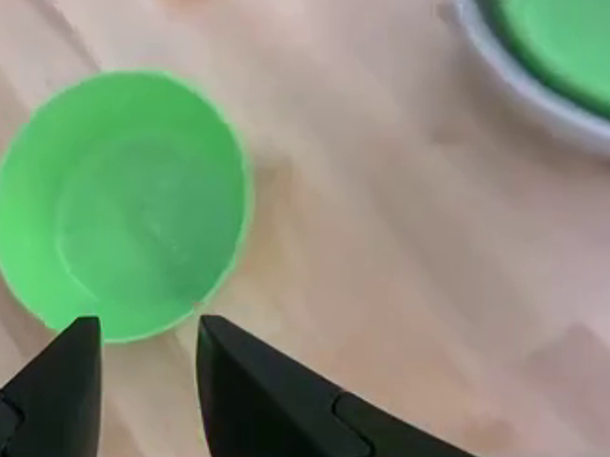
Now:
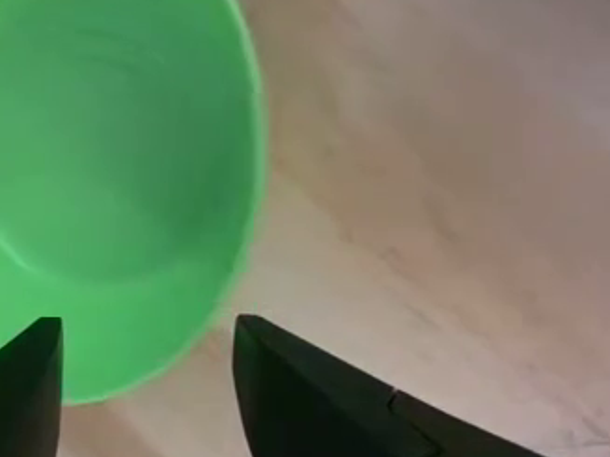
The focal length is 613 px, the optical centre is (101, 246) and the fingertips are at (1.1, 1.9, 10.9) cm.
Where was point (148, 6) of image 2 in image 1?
[192, 169]
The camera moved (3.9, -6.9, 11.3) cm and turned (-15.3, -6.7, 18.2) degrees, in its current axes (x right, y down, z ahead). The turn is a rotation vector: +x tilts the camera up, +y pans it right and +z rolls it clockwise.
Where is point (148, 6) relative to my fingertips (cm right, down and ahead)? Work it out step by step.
In image 1: (192, 169)
Lens distortion: small
Without the rotation = (192, 169) rotated by (15.3, 6.7, -18.2) degrees = (217, -49)
Parallax in x = 217 - 148 = 69 px
Pixels from centre = 217 - 101 = 116 px
Depth = (focal length * move right - pixels from centre * move ahead) / parallax = (613 * 3.9 - 116 * 11.3) / 69 = (2390.7 - 1310.8) / 69 = 1079.9 / 69 = 15.7 cm
Right of the camera = (x - centre x) * depth / focal length = (148 - 101) * 15.7 / 613 = 1.2 cm
Down from the camera = (y - centre y) * depth / focal length = (6 - 246) * 15.7 / 613 = -6.1 cm
From the fingertips = (right, down, depth) - fingertips = (1.2, -6.1, 15.7) - (1.1, 1.9, 10.9) = (0.1, -8.0, 4.8) cm
Would closing now pinch that exact spot? no
